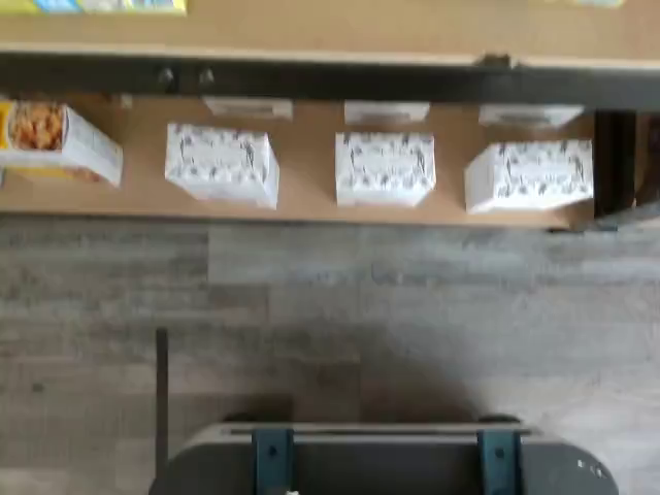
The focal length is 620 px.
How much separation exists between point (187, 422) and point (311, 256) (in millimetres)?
329

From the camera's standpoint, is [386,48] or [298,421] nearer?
[386,48]

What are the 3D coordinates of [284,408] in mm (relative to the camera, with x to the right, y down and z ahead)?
(-87, 238, 989)

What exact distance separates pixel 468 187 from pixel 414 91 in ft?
1.875

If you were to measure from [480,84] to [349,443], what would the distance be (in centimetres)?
45.7

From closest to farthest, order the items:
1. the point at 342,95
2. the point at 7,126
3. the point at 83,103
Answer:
the point at 342,95
the point at 7,126
the point at 83,103

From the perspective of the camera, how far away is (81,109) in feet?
3.033

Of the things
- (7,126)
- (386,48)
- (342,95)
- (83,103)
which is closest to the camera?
(386,48)

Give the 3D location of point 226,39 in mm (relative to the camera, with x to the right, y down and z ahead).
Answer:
(-53, -103, 293)

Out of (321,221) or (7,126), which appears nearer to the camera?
(7,126)

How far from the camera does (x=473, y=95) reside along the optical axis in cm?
33.9

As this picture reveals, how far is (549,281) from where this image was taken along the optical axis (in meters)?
0.992

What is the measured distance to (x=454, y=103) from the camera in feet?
1.161

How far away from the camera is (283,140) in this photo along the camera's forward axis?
0.926 m

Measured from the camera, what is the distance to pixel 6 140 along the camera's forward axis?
73.8 cm

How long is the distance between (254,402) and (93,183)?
0.415 m

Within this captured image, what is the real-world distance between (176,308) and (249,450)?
0.389m

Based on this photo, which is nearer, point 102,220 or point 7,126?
point 7,126

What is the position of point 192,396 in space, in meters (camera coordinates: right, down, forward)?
(-0.232, 0.218, 0.990)

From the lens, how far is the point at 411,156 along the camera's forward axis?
748 mm

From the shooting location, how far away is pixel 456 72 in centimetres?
30.8

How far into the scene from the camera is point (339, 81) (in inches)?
12.78

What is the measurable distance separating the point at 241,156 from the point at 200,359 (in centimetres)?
38.8
